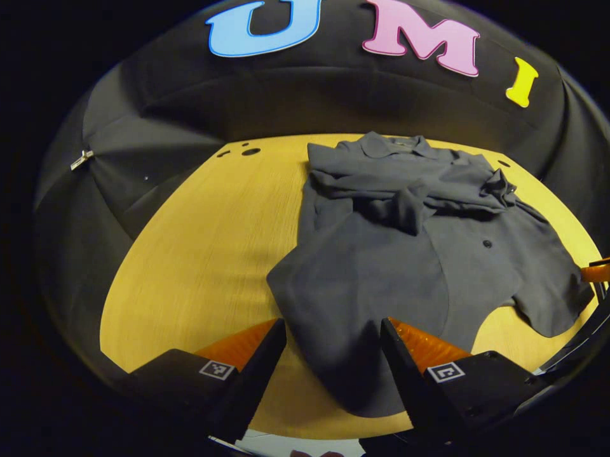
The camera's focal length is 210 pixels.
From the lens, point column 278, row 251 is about 24.3 centimeters away.
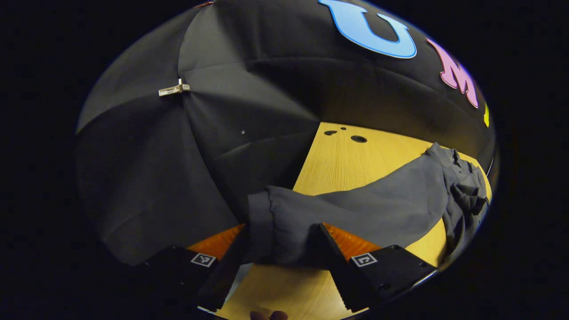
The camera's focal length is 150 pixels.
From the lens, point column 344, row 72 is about 32.1 centimeters away.
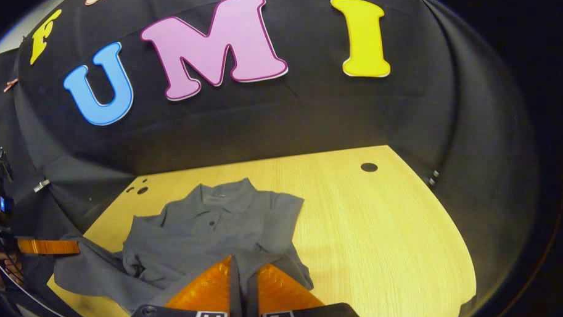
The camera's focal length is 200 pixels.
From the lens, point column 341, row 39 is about 42.3 centimeters away.
